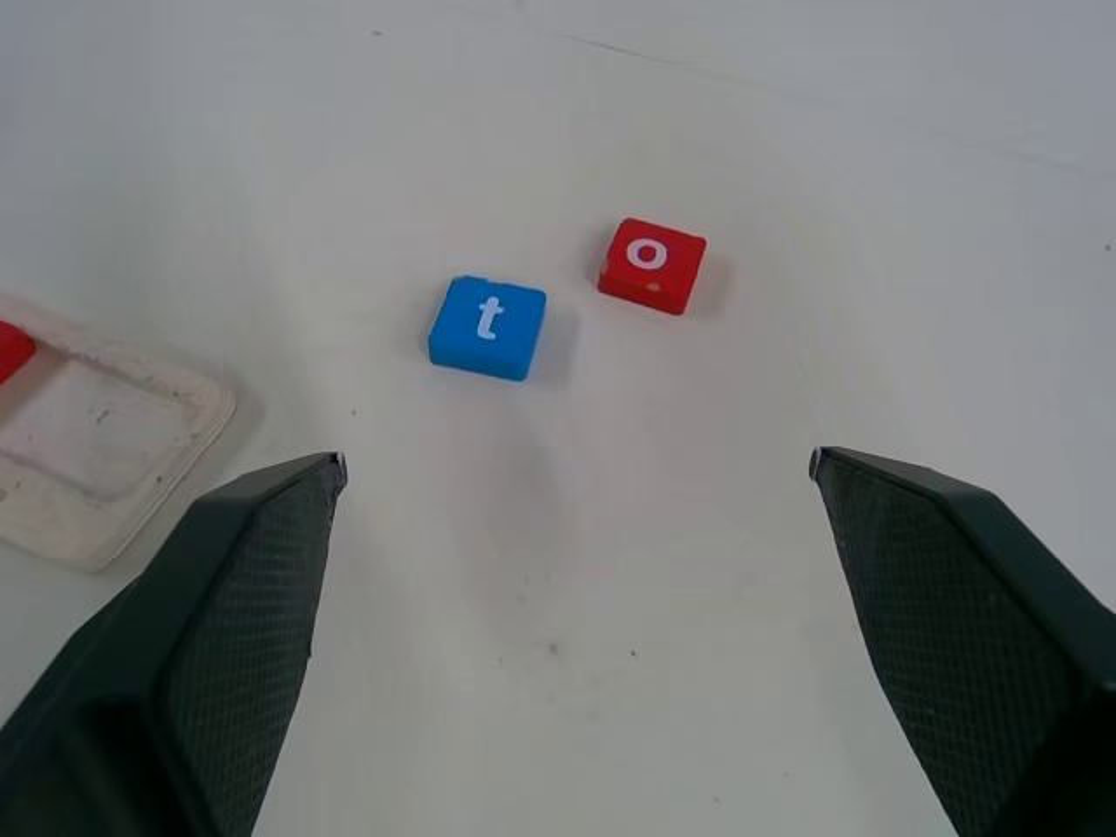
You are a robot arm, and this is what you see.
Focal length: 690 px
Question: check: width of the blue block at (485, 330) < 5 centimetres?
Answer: yes

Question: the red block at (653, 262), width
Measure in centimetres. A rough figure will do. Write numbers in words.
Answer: three centimetres

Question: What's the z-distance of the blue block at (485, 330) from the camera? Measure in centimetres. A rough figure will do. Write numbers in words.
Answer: twenty-one centimetres

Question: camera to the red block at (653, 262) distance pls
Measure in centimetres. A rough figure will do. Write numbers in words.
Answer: twenty-three centimetres

